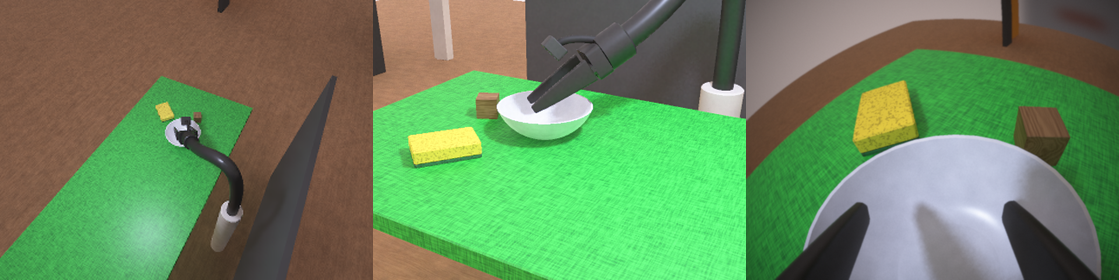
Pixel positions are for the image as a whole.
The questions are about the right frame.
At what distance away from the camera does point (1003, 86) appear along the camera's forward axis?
25.6cm

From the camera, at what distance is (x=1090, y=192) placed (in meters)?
0.12

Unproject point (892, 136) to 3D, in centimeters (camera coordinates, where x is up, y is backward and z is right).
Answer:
(0.4, -18.7, -4.2)

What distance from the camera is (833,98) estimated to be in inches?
70.75

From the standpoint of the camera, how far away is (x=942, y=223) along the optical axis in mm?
129

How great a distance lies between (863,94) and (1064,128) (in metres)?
0.25

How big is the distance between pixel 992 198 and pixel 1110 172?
14.3 cm

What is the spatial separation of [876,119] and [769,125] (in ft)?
8.98

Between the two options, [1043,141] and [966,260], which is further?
[1043,141]

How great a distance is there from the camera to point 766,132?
5.497ft

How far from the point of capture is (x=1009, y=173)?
0.12 meters

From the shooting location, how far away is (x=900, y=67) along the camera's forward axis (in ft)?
1.22

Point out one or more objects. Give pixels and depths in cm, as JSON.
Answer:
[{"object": "block", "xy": [1041, 133], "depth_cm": 12.8}, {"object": "sponge", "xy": [885, 119], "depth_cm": 19.4}, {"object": "bowl", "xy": [955, 210], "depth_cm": 13.4}]

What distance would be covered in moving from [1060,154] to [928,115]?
0.16 metres

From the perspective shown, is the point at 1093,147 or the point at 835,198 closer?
the point at 835,198

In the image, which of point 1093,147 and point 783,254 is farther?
point 1093,147

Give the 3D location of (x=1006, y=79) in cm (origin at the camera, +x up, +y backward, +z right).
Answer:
(9.8, -26.9, 12.0)

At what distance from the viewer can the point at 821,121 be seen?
277 mm
